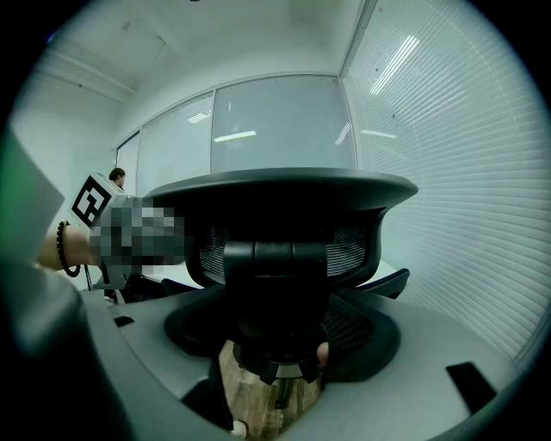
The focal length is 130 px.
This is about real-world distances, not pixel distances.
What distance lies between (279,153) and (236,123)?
531 mm

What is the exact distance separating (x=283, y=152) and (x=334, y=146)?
436mm

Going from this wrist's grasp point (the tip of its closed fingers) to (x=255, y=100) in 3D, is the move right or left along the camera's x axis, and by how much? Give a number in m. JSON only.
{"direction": "left", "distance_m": 0.199}

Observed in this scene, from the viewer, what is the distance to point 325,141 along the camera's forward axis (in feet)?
3.177

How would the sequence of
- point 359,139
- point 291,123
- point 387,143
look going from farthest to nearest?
1. point 291,123
2. point 359,139
3. point 387,143

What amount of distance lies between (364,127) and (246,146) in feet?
3.188

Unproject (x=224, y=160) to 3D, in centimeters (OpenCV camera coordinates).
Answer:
(-47.4, -53.7, 107.3)

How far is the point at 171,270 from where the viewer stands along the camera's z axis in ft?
2.169

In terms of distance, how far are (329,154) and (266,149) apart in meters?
0.531

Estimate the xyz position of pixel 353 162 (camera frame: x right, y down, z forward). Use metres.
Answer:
(0.653, -0.489, 0.962)

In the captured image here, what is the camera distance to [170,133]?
44.06 inches

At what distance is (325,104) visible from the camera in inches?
36.51

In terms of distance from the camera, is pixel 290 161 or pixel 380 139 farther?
pixel 290 161

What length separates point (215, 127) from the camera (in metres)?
1.051

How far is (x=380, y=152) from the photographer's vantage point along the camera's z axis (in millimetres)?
633

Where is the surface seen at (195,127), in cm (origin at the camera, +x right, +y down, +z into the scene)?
(-85.1, -98.0, 107.1)

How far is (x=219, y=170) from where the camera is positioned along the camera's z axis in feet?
3.566

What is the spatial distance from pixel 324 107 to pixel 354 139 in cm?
40.8

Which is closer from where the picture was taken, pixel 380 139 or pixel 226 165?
pixel 380 139

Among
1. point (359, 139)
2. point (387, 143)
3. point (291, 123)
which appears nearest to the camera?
point (387, 143)

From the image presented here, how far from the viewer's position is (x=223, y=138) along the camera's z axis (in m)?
1.054

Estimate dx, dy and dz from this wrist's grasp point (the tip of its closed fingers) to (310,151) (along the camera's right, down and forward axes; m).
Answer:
(0.287, -0.624, 0.884)

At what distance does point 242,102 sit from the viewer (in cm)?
100.0

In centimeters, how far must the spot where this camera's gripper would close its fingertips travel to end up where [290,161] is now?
106.2

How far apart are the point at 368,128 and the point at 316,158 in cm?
46.5
